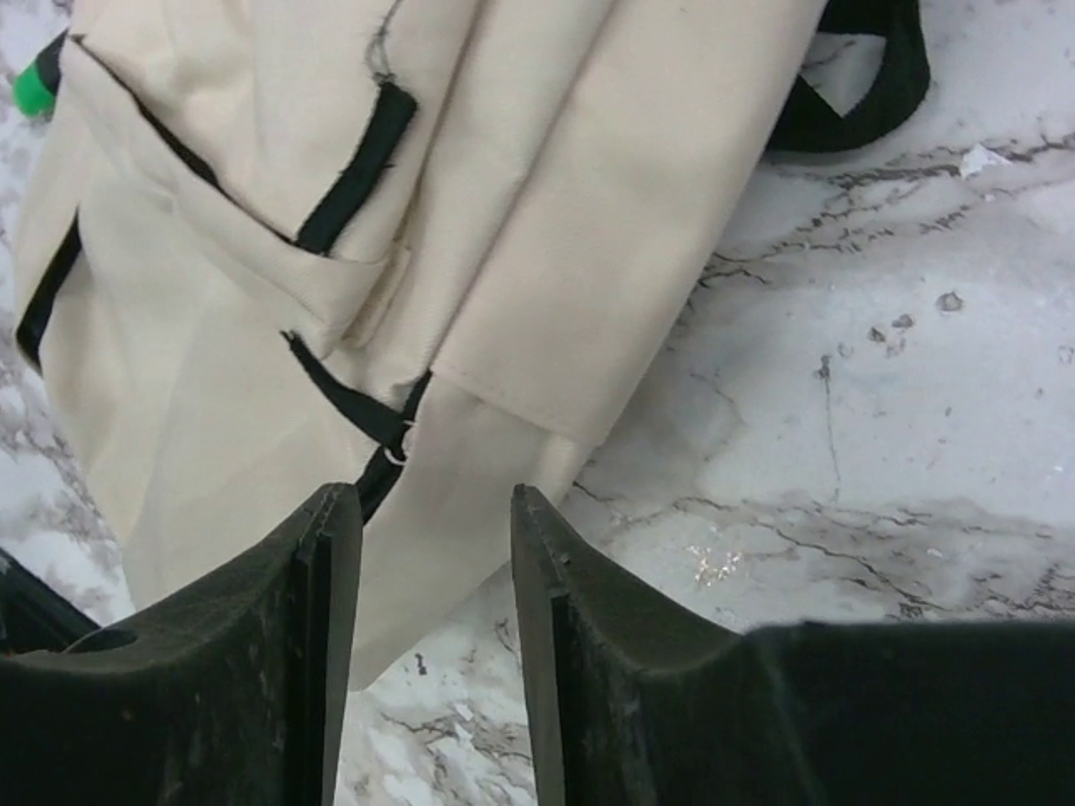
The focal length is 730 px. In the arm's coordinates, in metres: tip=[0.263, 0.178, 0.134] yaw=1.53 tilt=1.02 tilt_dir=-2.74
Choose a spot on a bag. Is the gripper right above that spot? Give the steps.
Bag: pixel (378, 202)
Going straight down, the gripper lands at: (647, 464)
Gap right in the picture ≈ -0.034 m
Gap up in the picture ≈ 0.072 m
Picture right, in the arm's axes = (cos(yaw), sin(yaw)) = (cos(1.53), sin(1.53)) = (0.041, 0.999)
Picture up, in the arm's axes = (-sin(yaw), cos(yaw)) = (-0.999, 0.041)
Move = gap right * picture right + gap up * picture up = -0.034 * (0.041, 0.999) + 0.072 * (-0.999, 0.041) = (-0.073, -0.031) m
Target = tip + move = (0.263, 0.178) + (-0.073, -0.031) = (0.190, 0.147) m
Length of the move = sqrt((-0.073)^2 + (-0.031)^2) = 0.079 m
Lined up (within 0.02 m)? 0.079 >= 0.02, so no
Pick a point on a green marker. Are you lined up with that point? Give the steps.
Green marker: pixel (37, 84)
Going straight down, the gripper lands at: (647, 464)
Gap right in the picture ≈ -0.361 m
Gap up in the picture ≈ 0.217 m
Picture right, in the arm's axes = (cos(yaw), sin(yaw)) = (cos(1.53), sin(1.53)) = (0.041, 0.999)
Picture up, in the arm's axes = (-sin(yaw), cos(yaw)) = (-0.999, 0.041)
Move = gap right * picture right + gap up * picture up = -0.361 * (0.041, 0.999) + 0.217 * (-0.999, 0.041) = (-0.232, -0.352) m
Target = tip + move = (0.263, 0.178) + (-0.232, -0.352) = (0.031, -0.174) m
Length of the move = sqrt((-0.232)^2 + (-0.352)^2) = 0.422 m
Lined up (within 0.02 m)? 0.422 >= 0.02, so no
